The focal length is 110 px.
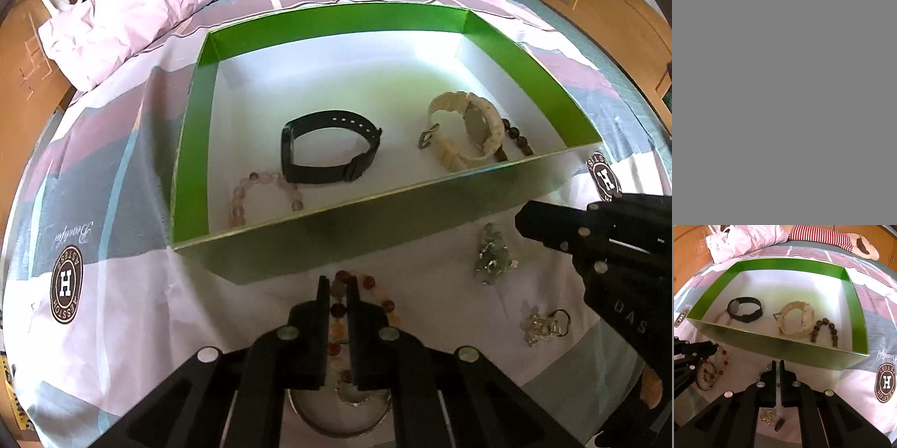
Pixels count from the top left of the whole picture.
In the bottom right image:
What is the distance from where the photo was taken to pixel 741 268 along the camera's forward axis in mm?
230

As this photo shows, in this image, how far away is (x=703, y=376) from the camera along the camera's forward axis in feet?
0.46

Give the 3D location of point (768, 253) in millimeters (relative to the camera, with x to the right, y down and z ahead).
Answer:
(-81, -427, 410)

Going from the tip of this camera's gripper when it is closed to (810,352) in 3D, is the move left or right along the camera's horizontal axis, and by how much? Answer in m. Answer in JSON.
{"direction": "right", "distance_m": 0.033}

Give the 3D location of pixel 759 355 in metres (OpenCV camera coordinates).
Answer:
(-0.040, 0.030, 0.162)

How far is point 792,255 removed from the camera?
37.2 cm

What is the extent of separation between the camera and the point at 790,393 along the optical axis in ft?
0.24

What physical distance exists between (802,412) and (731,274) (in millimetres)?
297

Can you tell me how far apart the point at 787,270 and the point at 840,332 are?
18.2 cm

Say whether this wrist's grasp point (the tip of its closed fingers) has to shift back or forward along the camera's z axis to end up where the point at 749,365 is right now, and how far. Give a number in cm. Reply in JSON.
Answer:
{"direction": "forward", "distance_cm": 2.5}

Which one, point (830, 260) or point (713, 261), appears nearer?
point (830, 260)

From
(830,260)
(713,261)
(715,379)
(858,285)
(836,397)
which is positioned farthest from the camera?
(713,261)

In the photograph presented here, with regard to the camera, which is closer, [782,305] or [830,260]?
[782,305]

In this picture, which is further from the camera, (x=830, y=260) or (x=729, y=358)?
(x=830, y=260)

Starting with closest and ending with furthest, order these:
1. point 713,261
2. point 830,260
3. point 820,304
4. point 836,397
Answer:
point 836,397
point 820,304
point 830,260
point 713,261

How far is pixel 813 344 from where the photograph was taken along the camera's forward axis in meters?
0.09

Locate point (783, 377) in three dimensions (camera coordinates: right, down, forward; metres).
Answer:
(-0.002, 0.037, 0.090)

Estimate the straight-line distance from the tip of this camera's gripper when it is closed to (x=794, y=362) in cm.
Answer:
3.3

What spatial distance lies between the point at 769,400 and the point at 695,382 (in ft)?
0.60

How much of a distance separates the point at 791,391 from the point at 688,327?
1.019ft

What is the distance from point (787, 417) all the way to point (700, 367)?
0.593 feet

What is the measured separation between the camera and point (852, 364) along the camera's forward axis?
4.23 inches

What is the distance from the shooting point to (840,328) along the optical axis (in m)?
0.18

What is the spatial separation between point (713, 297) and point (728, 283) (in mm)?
60

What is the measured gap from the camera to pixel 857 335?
0.11 metres

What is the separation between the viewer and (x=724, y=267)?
372 millimetres

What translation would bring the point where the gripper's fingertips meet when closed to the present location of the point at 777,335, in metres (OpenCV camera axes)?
(-0.005, -0.039, 0.047)
